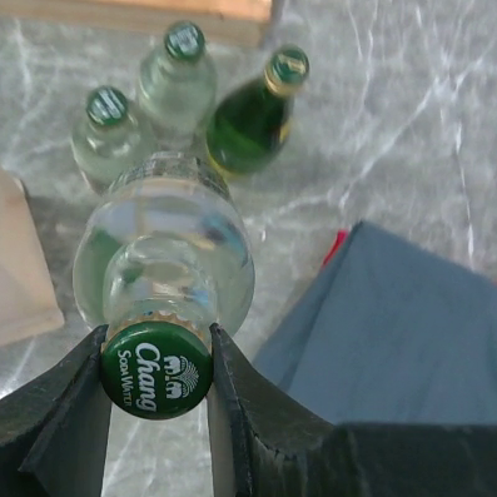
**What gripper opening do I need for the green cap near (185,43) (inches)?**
Around 1.0 in, I'd say.

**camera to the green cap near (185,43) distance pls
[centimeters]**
32.5 cm.

